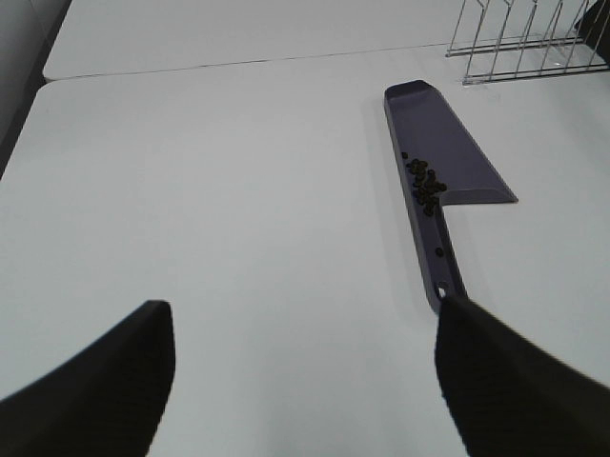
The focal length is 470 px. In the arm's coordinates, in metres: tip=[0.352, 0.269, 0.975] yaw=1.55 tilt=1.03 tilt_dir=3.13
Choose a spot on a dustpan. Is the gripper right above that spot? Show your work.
Dustpan: pixel (449, 162)
Spot straight below the gripper: below the image
Gap right in the image ≈ 0.156 m
Gap up in the image ≈ 0.297 m
Image right, in the arm's axes = (cos(yaw), sin(yaw)) = (cos(1.55), sin(1.55)) = (0.021, 1.000)
Image up, in the arm's axes = (-sin(yaw), cos(yaw)) = (-1.000, 0.021)
Move = gap right × image right + gap up × image up = 0.156 × (0.021, 1.000) + 0.297 × (-1.000, 0.021) = (-0.294, 0.162) m
Goal = tip + move = (0.352, 0.269) + (-0.294, 0.162) = (0.058, 0.431) m
Length of the move = √((-0.294)² + 0.162²) = 0.336 m
Lined up (within 0.02 m)? 0.336 ≥ 0.02, so no
